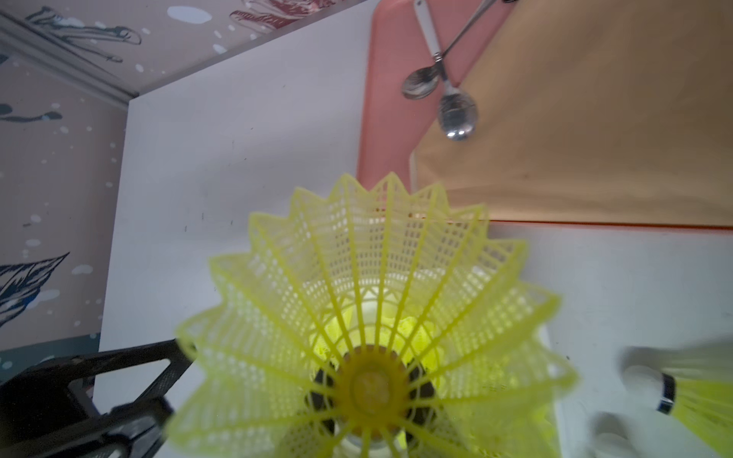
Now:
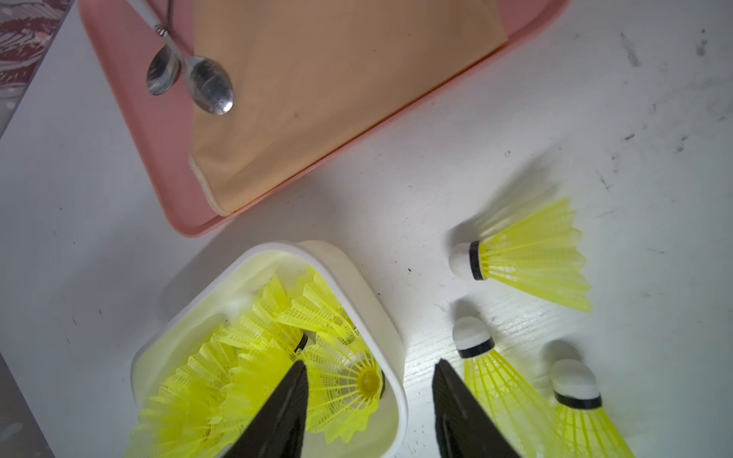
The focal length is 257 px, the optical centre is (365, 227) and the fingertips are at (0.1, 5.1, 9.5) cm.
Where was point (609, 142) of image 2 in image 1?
out of view
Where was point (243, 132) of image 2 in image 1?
[469, 163]
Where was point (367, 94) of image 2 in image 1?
[603, 196]
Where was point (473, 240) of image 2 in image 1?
[661, 371]
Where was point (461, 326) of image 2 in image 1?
[615, 441]
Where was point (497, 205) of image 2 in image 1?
[694, 353]
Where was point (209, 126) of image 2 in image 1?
[440, 142]
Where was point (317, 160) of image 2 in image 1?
[524, 221]
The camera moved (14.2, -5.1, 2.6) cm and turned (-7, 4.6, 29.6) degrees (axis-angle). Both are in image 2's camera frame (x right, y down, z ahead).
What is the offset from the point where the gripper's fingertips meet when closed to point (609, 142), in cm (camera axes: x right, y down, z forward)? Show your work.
Match in image 1: out of view, so can't triangulate
Depth ≈ 16.7 cm
Right of the camera ≈ 15.9 cm
Down from the camera ≈ -5.2 cm
Offset = (right, down, depth) − fingertips = (15.9, -5.2, 16.7) − (0.1, 5.1, 9.5) = (15.8, -10.3, 7.2) cm
If I closed now, would that point be between the fingertips? no
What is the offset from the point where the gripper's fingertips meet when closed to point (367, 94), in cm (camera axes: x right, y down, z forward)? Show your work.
Match in image 1: (603, 196)
Lens distortion: small
Without the rotation = (603, 196) rotated by (7, -4.6, -29.6) degrees = (526, 60)
Parallax in x = 526 − 367 = 159 px
Pixels from centre = 526 − 365 = 161 px
Depth = (focal length × move right − pixels from centre × move ahead) ÷ parallax = (257 × 14.2 − 161 × 2.6) ÷ 159 = (3649.4 − 418.6) ÷ 159 = 3230.8 ÷ 159 = 20.3 cm
Right of the camera ≈ 0.2 cm
Down from the camera ≈ -9.8 cm
Offset = (right, down, depth) − fingertips = (0.2, -9.8, 20.3) − (0.1, 5.1, 9.5) = (0.1, -14.9, 10.8) cm
If I closed now, would that point be between the fingertips? no
